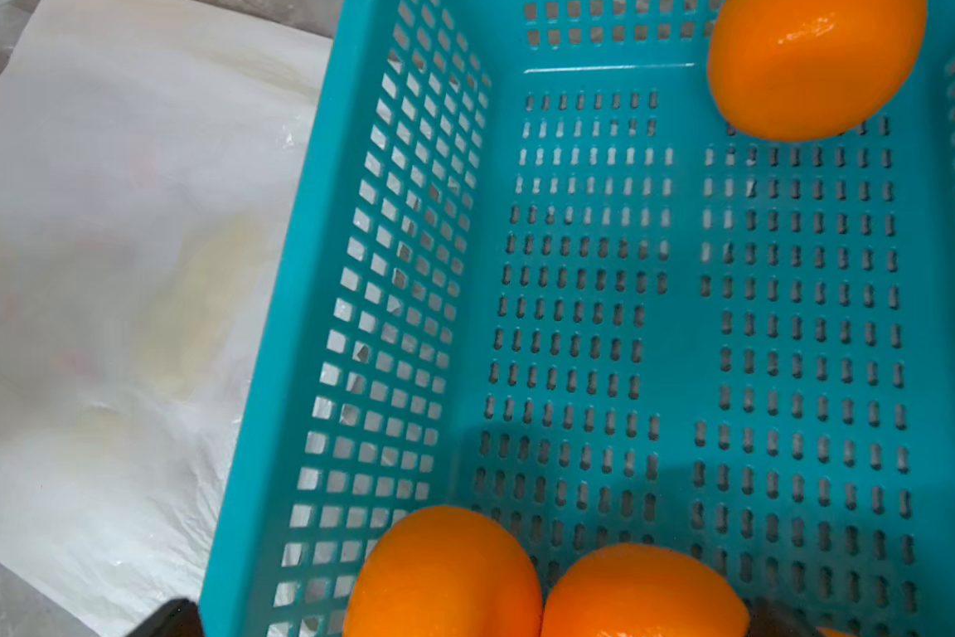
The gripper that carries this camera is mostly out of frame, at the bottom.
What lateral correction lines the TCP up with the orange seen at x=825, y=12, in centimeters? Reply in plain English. To line the gripper up with the orange seen at x=825, y=12, it needs to move 12.5 centimeters right.
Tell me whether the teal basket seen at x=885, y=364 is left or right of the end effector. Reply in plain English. To reach the teal basket seen at x=885, y=364, the hand has to go right.
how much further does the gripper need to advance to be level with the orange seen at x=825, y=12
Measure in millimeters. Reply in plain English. In the pointing direction, the distance still to close between the jaws and the orange seen at x=825, y=12 is 162 millimeters.
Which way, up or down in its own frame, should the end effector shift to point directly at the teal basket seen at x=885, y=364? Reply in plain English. To aim directly at the teal basket seen at x=885, y=364, the end effector must shift, in its own frame, down.
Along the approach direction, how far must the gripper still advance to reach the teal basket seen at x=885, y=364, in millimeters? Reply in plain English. Depth-wise, along the approach, the teal basket seen at x=885, y=364 lies in front of the fingers by 129 millimeters.
